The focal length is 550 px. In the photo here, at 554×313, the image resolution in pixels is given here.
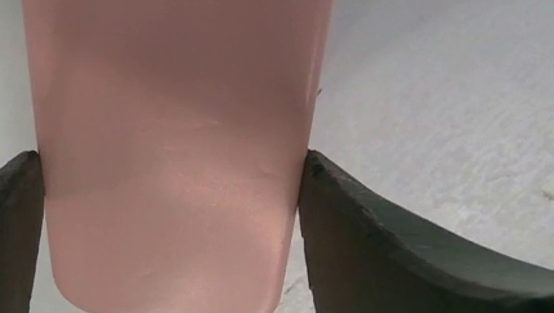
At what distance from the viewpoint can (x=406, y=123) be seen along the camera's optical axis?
172 mm

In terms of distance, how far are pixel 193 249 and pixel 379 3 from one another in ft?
0.270

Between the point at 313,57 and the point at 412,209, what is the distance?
0.270 ft

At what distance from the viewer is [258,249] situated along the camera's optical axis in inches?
6.03

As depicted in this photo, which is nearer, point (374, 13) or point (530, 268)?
point (530, 268)

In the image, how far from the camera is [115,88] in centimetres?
12.4

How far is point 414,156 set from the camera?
179mm

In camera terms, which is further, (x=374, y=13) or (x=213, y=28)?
(x=374, y=13)

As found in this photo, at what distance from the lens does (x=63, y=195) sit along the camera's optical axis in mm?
139

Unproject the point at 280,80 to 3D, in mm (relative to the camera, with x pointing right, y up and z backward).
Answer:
(0, 17, -127)

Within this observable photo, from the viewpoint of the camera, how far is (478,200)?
0.190 metres

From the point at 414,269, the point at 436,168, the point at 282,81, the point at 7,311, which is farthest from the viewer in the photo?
the point at 436,168

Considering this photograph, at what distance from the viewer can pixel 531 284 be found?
7.0cm

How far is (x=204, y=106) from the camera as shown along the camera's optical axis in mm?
128

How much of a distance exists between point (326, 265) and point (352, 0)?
7.0cm

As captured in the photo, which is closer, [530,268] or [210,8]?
[530,268]

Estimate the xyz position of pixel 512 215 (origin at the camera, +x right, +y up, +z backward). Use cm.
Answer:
(7.3, -1.8, -19.4)

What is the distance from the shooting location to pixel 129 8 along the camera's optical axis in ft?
0.374

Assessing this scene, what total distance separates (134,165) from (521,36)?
4.26 inches

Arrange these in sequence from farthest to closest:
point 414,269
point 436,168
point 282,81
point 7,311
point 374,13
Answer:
point 436,168
point 374,13
point 282,81
point 7,311
point 414,269

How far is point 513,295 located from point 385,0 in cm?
10.6

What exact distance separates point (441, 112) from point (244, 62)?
72 millimetres

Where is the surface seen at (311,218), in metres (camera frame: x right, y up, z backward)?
(0.007, -0.014, -0.136)
